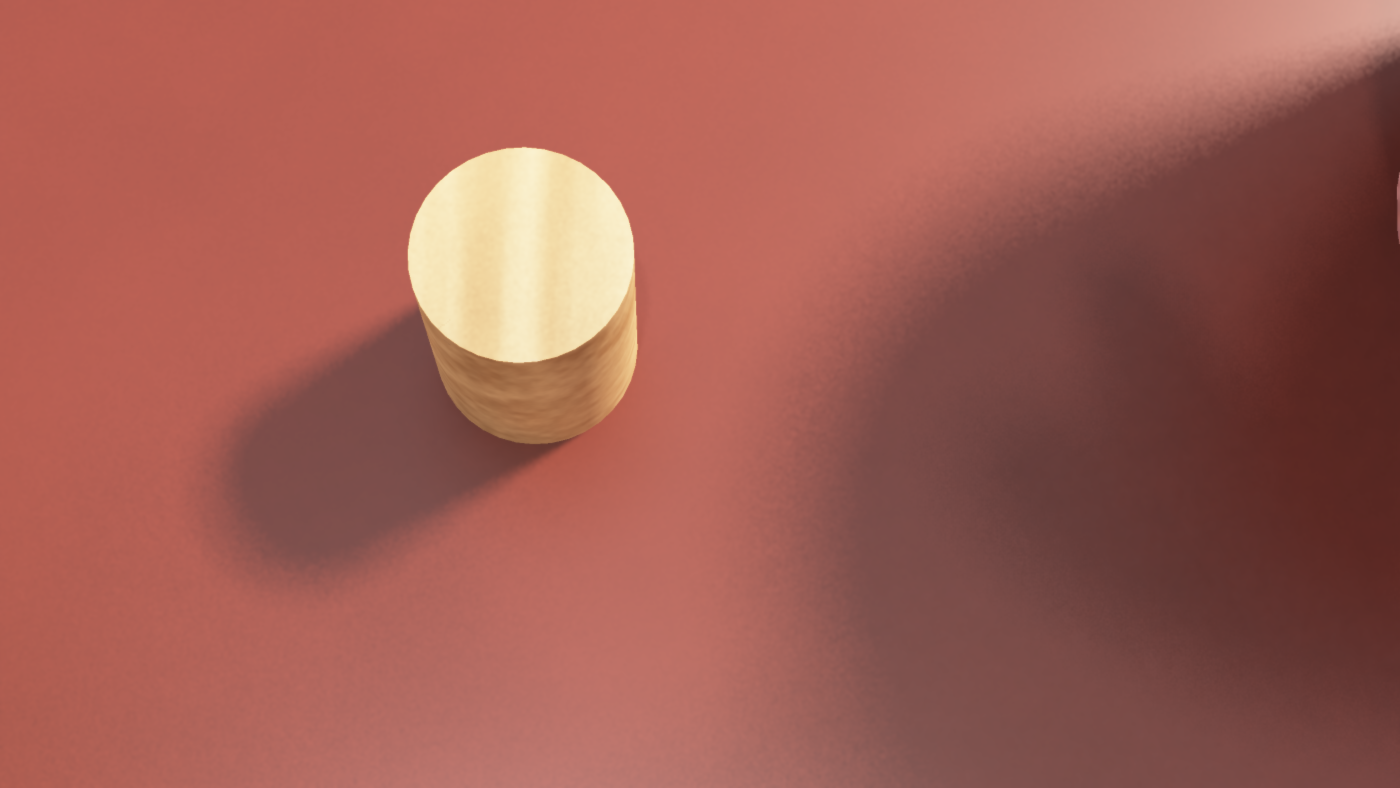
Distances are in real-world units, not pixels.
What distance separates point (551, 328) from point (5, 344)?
8.5 cm

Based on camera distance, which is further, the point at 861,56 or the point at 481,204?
the point at 861,56

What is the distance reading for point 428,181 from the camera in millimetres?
347

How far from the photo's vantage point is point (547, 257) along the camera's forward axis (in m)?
0.303

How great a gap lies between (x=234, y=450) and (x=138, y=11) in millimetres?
64

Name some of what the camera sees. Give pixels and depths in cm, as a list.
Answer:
- cylinder (527, 293): 30.1 cm

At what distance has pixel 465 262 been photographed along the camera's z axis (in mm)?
302

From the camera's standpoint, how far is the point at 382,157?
347 millimetres

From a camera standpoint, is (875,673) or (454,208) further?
(875,673)

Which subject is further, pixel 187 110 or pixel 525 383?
pixel 187 110

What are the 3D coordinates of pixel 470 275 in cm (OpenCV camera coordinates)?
(-2.7, -1.4, 30.2)

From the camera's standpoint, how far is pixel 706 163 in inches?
13.70

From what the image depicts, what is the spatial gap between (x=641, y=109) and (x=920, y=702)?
3.50 inches

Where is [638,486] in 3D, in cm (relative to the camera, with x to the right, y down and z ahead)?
(-0.8, 1.2, 33.6)

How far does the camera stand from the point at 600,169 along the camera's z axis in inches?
13.68

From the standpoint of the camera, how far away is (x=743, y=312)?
34.2 centimetres

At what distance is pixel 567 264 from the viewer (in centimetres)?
30.2

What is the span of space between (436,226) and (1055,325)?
0.291 ft
